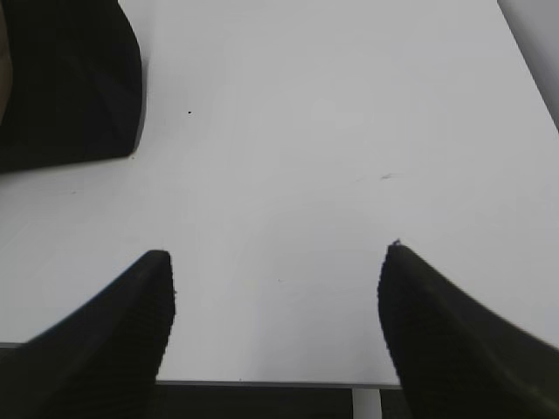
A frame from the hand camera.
the bag at pixel 71,87 up/down from approach axis (gripper frame): up 4 mm
the bag at pixel 71,87 L-R distance from jaws: left 167 mm
approach-axis distance from the gripper tips to the bag at pixel 71,87: 271 mm
